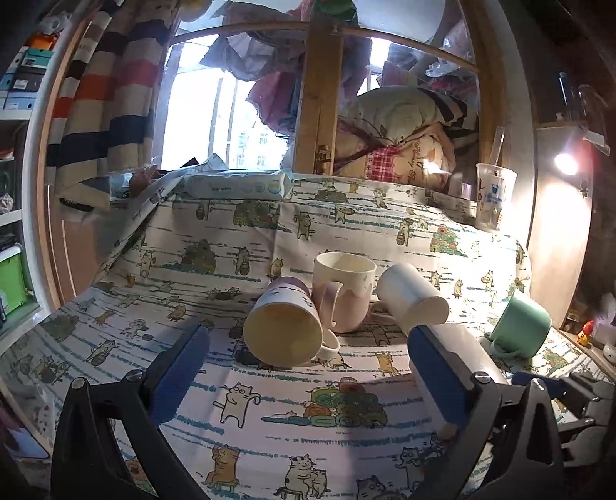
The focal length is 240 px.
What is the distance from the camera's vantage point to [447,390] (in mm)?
65

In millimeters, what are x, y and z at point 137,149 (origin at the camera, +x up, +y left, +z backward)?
(221, 349, -357)

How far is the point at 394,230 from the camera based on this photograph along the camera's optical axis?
0.433m

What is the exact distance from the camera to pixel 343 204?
18.86 inches

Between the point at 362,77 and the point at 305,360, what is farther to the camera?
the point at 362,77

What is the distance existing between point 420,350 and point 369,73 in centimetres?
126.9

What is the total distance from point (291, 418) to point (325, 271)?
0.171 m

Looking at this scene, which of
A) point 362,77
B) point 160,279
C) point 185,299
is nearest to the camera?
point 185,299

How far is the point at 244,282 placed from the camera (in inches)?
16.57

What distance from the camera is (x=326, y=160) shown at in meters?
0.544

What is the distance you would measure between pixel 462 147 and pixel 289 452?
0.928 m

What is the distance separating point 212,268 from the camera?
0.424 metres

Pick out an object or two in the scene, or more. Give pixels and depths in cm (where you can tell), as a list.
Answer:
- clear plastic tumbler [495,196]
- white mug [283,335]: 22.3 cm
- pink-and-cream mug [345,296]: 28.0 cm
- tissue pack [235,187]: 41.0 cm
- white cup [412,298]: 28.4 cm
- lamp [566,164]

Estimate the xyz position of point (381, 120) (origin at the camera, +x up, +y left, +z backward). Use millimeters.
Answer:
(373, -204, -549)

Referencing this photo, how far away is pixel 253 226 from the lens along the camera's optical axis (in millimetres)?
429

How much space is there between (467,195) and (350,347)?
0.637 metres

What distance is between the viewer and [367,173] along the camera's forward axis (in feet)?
1.905

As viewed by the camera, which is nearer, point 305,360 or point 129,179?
point 305,360
